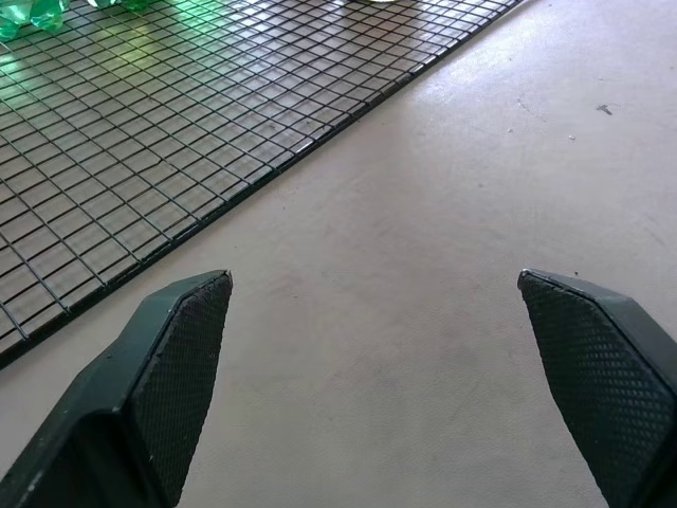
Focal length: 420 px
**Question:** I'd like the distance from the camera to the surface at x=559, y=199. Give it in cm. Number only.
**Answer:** 18.0

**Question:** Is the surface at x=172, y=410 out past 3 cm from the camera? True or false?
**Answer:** true

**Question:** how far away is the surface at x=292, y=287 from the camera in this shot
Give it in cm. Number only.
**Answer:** 14.9

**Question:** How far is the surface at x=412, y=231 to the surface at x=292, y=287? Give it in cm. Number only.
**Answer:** 5.3

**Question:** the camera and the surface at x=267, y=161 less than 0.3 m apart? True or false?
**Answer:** true

